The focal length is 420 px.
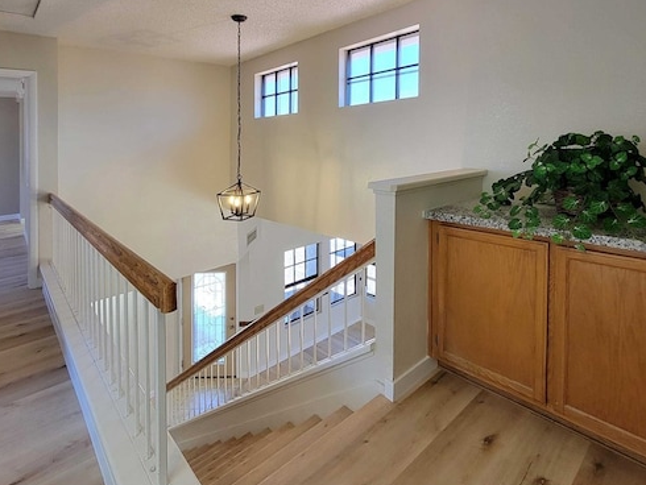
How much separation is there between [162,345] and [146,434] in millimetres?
380

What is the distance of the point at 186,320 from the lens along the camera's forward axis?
251 inches

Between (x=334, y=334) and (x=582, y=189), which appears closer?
(x=582, y=189)

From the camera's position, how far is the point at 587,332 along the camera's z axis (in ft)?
5.43

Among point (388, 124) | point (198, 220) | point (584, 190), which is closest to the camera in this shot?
point (584, 190)

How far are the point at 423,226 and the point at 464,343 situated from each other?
0.62 metres

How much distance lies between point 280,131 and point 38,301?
2.73 meters

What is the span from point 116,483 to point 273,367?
371cm

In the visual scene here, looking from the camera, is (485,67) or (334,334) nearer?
(485,67)

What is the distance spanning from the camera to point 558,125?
228 cm

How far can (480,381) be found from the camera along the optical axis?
6.78 ft

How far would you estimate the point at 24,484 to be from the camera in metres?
1.70

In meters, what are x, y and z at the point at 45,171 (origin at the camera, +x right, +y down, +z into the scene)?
(-2.63, -0.67, 4.01)

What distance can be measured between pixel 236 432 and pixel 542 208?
8.89ft

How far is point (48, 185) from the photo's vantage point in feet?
13.2

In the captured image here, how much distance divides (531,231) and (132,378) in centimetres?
167

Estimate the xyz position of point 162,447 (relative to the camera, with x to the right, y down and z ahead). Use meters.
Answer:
(-0.48, 0.61, 1.28)

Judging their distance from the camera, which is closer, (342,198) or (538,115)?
(538,115)

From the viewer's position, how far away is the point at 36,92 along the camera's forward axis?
3840mm

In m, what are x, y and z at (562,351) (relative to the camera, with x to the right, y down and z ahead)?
(1.00, 0.45, 1.73)

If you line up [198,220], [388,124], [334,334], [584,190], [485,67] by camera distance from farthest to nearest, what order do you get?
[334,334], [198,220], [388,124], [485,67], [584,190]

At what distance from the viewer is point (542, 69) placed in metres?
2.33

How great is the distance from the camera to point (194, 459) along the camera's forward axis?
306 centimetres
